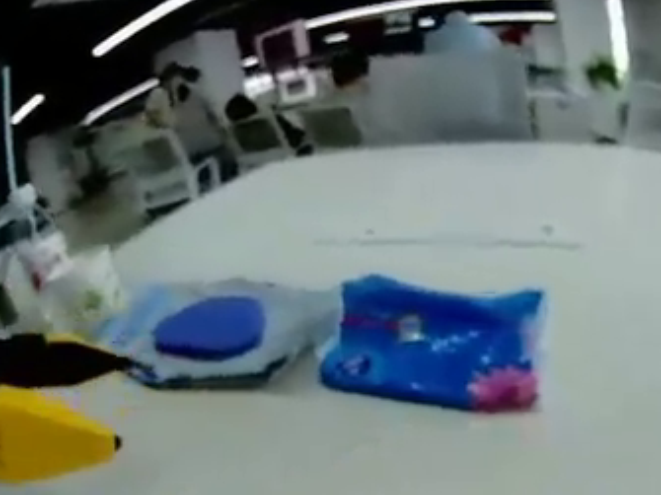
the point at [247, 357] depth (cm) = 27.1
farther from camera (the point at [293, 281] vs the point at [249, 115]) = point at [249, 115]
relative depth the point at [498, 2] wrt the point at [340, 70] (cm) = 230.8
